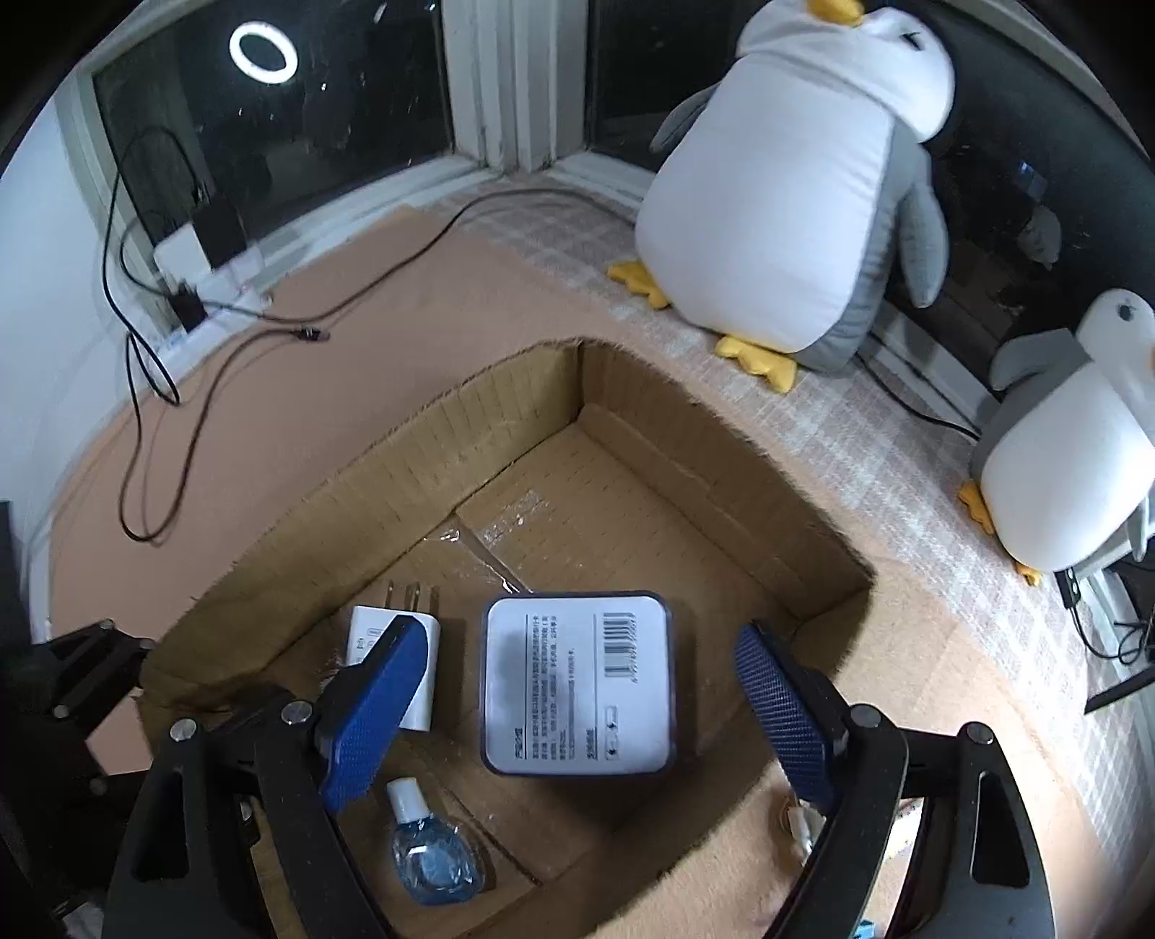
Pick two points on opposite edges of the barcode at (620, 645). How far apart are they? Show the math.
Physical size: about 2.3 cm
Edge pixels: (620, 613), (620, 677)
Apparent size = 677 - 613 = 64 px
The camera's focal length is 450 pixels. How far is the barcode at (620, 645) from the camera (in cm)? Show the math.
Depth = focal length * physical size / apparent size = 450 * 2.3 / 64 = 16.2 cm
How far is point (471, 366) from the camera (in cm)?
26.0
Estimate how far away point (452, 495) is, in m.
0.20
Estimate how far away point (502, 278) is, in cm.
30.5
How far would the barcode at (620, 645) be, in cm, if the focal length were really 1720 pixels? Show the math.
Depth = focal length * physical size / apparent size = 1720 * 2.3 / 64 = 61.8 cm
